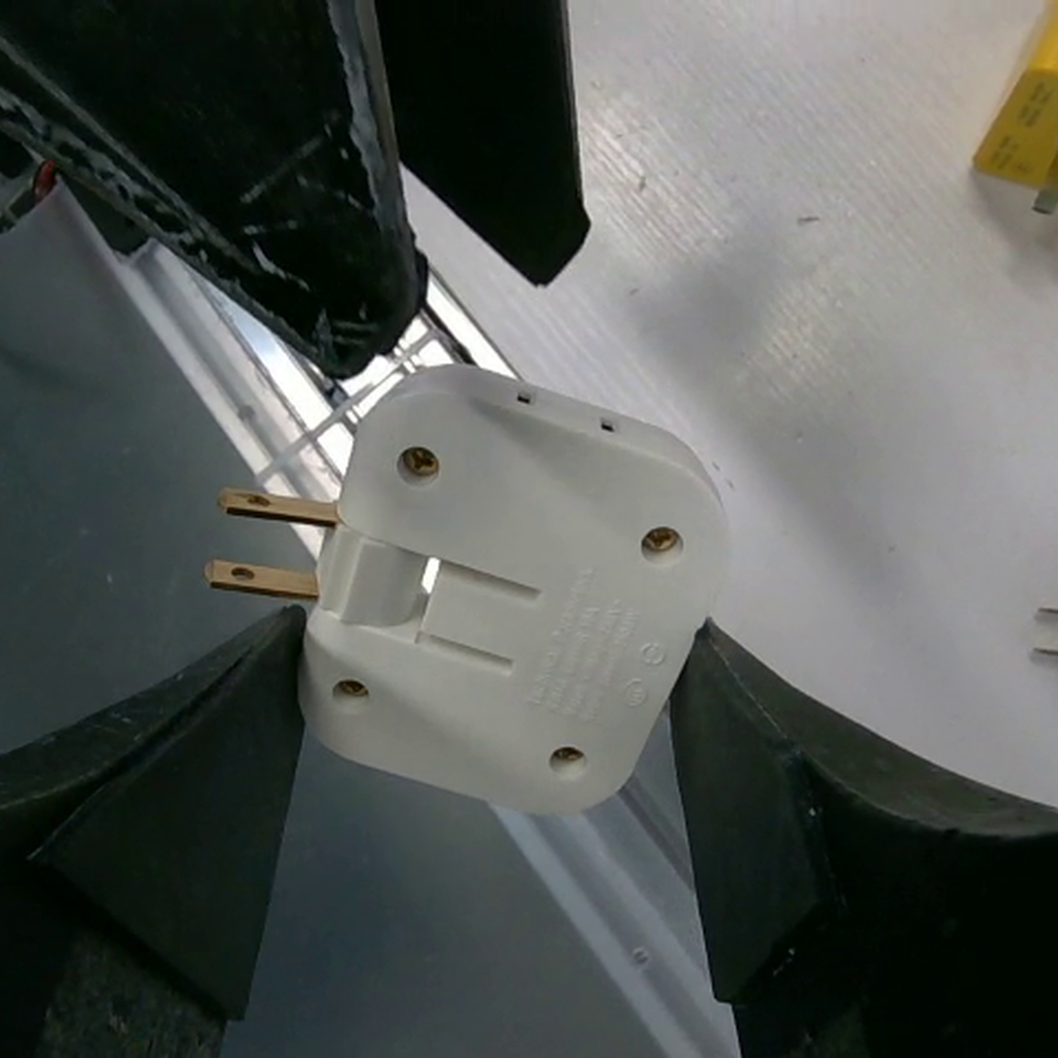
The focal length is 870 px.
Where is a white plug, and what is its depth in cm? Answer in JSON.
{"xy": [512, 684], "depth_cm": 13.4}
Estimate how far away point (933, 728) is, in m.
0.28
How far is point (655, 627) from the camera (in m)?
0.13
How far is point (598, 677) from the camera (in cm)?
13.2
